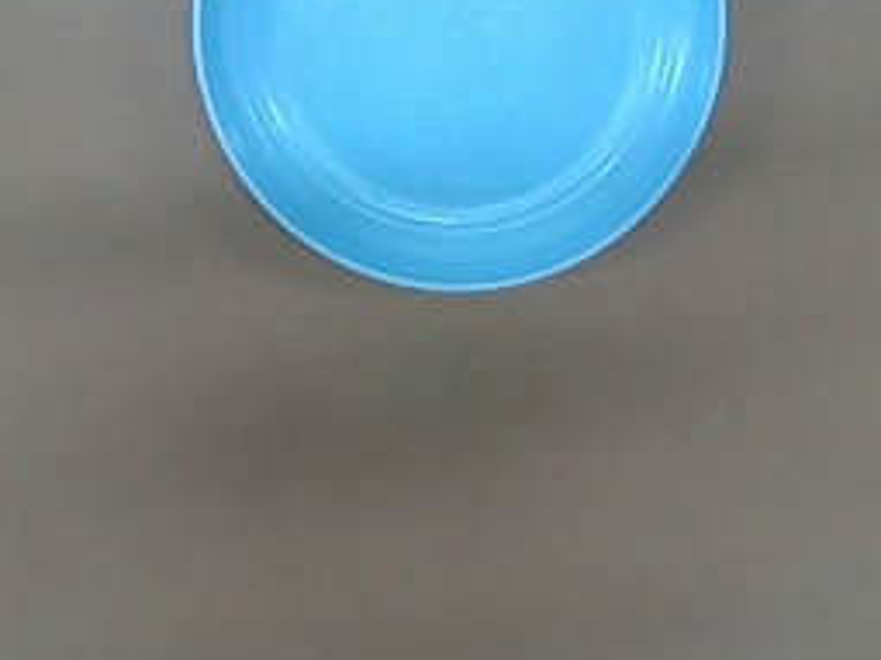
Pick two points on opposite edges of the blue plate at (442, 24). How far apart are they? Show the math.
True size ≈ 19.7 cm
Opposite edges: (195, 24), (723, 24)
Size in the image = 723 − 195 = 528 px
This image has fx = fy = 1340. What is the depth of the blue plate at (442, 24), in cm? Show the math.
Depth = focal length × true size / size in the image = 1340 × 19.7 / 528 = 50.0 cm
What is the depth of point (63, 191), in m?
0.53
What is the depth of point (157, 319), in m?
0.54
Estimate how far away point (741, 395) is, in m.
0.56
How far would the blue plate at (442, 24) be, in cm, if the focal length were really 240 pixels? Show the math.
Depth = focal length × true size / size in the image = 240 × 19.7 / 528 = 9.0 cm
